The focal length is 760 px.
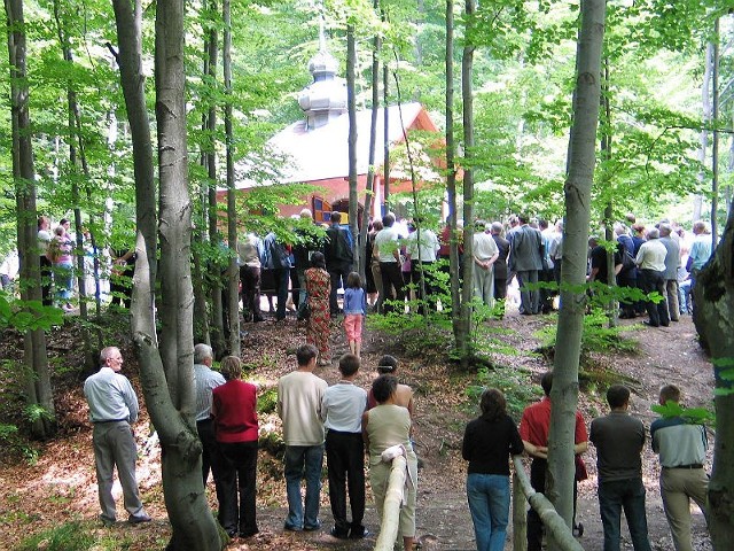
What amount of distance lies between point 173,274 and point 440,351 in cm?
784

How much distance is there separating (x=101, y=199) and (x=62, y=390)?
3328 millimetres

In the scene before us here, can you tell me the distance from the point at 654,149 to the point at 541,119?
1392 millimetres

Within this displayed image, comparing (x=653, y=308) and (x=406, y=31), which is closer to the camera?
(x=406, y=31)

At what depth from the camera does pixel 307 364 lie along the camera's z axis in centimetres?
737

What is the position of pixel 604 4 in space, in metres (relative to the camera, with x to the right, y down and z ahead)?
(1.65, -1.88, 5.28)

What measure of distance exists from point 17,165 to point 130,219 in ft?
5.97

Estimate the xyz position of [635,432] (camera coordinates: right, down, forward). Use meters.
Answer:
(2.32, 1.35, 6.59)

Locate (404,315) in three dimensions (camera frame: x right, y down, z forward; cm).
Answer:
(69, 73, 1406)

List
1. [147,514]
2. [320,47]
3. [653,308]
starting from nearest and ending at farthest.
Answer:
[147,514], [653,308], [320,47]

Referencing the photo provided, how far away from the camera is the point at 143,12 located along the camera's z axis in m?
11.3

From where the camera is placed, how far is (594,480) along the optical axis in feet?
33.7

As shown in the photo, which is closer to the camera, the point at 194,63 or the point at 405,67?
the point at 194,63

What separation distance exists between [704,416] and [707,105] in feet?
71.3

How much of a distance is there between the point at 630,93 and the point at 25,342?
13.1m

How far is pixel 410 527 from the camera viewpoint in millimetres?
6520

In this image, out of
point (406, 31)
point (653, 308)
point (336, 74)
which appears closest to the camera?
point (406, 31)

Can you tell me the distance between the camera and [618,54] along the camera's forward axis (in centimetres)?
916

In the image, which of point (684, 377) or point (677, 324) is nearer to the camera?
point (684, 377)

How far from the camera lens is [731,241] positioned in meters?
2.49

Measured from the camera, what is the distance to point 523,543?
6.28 meters

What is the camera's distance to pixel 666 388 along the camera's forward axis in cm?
654

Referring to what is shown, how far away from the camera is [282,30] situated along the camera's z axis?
15.2 metres
